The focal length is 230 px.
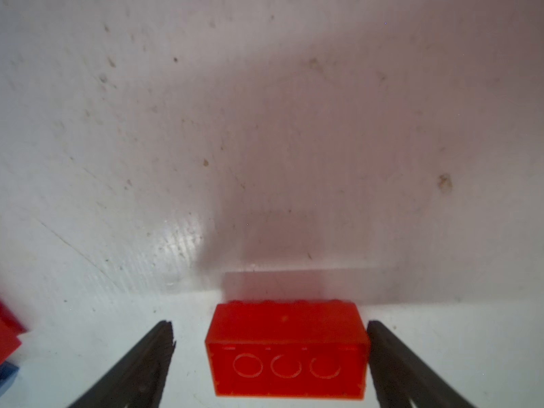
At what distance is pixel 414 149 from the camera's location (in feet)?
0.28

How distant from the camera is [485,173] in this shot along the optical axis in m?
0.09

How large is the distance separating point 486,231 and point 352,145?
0.07 metres

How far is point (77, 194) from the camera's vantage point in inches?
3.75

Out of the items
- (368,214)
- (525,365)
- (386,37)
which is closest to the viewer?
(386,37)

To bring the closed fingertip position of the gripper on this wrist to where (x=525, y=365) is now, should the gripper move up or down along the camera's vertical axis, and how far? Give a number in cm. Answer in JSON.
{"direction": "down", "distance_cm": 2.5}

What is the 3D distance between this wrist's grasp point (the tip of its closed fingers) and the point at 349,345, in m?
0.03

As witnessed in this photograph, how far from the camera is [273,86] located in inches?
3.11

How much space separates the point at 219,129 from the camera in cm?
8.5

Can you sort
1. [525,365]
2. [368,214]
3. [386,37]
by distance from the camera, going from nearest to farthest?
[386,37] < [368,214] < [525,365]

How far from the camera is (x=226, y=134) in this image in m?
0.09

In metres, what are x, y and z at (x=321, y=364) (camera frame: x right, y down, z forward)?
(0.020, 0.062, 0.094)

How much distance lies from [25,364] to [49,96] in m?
0.16

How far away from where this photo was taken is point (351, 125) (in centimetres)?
8.3

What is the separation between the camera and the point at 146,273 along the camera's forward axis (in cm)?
10.9

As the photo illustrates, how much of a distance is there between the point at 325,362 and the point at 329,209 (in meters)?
0.06

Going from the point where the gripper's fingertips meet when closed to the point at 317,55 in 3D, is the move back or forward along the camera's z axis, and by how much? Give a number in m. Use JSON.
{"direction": "back", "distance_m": 0.019}

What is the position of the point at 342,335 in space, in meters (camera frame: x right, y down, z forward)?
(0.028, 0.049, 0.092)

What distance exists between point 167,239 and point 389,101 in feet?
0.34

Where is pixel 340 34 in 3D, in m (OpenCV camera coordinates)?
(0.022, -0.051, 0.073)

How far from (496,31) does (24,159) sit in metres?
0.17

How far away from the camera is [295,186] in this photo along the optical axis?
0.300 ft

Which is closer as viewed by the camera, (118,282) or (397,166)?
(397,166)

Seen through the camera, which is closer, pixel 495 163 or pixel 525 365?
pixel 495 163

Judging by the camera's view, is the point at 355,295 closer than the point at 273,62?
No

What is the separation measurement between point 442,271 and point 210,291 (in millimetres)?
106

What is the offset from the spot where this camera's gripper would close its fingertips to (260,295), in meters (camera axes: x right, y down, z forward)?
(-0.003, -0.009, 0.016)
